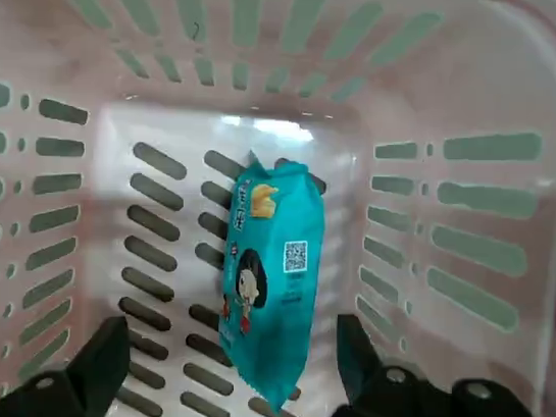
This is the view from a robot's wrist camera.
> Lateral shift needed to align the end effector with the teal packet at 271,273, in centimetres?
right 1.5
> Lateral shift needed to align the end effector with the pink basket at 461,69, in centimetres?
right 7.3
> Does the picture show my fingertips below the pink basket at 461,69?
yes
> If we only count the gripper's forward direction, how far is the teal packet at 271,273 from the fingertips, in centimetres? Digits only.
3.0
